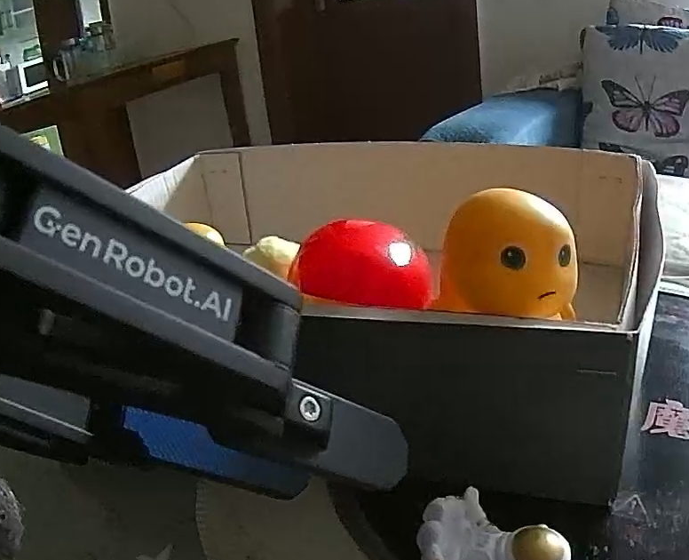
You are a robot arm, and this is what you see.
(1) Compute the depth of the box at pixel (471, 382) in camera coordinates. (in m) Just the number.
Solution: 0.20
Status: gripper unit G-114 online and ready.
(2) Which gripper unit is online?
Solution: The gripper unit online is G-114.
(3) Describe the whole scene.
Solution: A dark gripper reaches in from the left in front of an open box holding a shiny red object, an orange toy with a face and some yellowish items. A white figurine with a gold, round part sits in front of the box. Behind are a wooden piece of furniture, a dark brown door and a blue seat with a butterfly-patterned cushion.
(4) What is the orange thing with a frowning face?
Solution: It looks like a rounded toy figure with two dark eyes and a small frown.
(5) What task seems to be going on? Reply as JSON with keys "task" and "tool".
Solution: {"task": "picking up or putting away small toys and objects around an open container", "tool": "gripper"}
